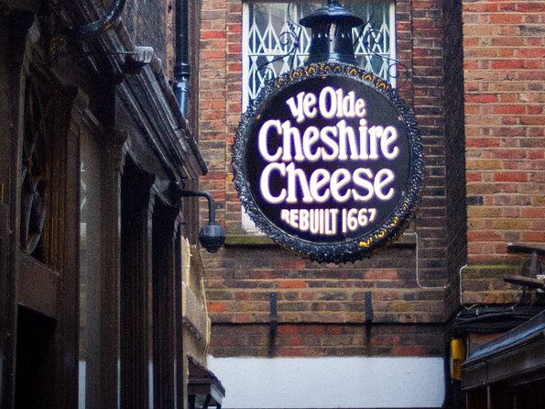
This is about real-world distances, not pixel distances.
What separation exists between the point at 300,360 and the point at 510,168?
3333 mm

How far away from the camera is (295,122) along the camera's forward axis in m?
11.5

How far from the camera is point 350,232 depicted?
10.9 meters

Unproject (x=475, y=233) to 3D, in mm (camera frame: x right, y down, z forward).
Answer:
(1789, 254, 17247)

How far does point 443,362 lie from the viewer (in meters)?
19.4

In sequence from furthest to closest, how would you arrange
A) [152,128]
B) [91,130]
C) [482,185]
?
[482,185] > [152,128] > [91,130]

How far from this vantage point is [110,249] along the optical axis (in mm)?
10416

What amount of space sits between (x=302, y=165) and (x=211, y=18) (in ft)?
29.4

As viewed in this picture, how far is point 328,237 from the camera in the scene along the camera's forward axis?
10908mm

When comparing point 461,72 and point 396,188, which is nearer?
point 396,188

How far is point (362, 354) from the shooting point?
64.1ft

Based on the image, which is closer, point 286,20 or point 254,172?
point 254,172

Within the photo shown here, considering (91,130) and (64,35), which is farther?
(91,130)

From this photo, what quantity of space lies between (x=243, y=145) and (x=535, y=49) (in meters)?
6.81

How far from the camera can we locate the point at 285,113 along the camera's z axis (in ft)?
38.0

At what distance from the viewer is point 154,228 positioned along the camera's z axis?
13.9 meters

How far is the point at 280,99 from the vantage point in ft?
38.1

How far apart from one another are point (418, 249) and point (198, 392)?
4.38 meters

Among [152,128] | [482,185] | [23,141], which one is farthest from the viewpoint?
[482,185]

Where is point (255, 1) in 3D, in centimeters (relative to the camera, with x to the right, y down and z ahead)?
(-18, -208, 2012)

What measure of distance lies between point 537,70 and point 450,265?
2.52 m

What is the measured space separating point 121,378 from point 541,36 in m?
7.21

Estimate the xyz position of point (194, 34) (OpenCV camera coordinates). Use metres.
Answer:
(-0.73, -1.58, 18.29)
